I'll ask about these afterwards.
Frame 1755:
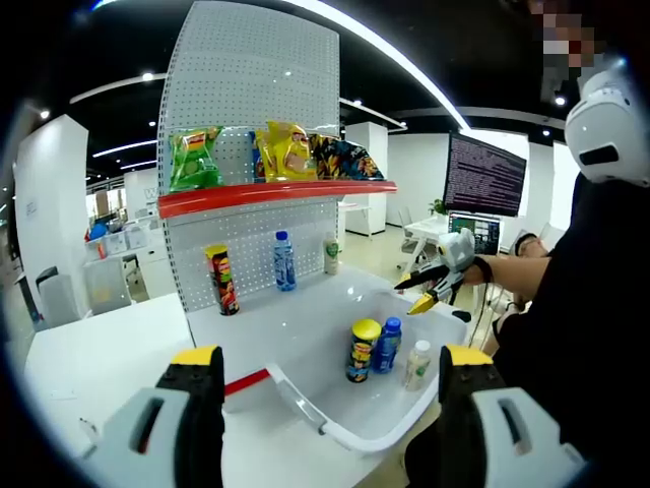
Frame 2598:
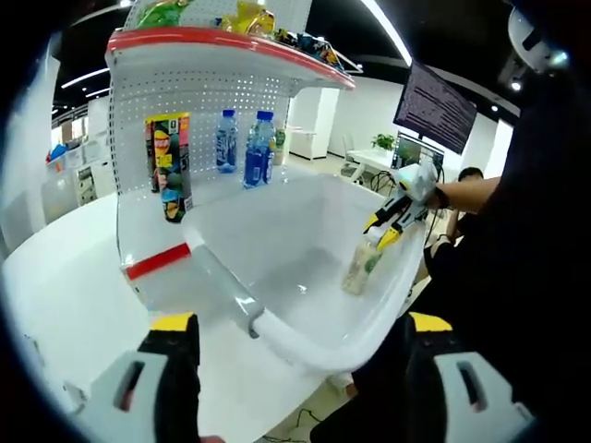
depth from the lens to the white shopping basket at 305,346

13.5 centimetres

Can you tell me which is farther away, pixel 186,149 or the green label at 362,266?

the green label at 362,266

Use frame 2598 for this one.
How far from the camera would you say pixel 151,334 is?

6.3 centimetres

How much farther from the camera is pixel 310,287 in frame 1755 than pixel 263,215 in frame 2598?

37.7 centimetres

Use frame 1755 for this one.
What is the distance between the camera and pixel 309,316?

60.9 centimetres

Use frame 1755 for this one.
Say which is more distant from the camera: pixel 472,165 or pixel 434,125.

pixel 434,125

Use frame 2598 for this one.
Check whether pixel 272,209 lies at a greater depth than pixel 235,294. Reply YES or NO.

YES

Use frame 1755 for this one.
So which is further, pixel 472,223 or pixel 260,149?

pixel 472,223

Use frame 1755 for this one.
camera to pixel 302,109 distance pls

69.5 centimetres

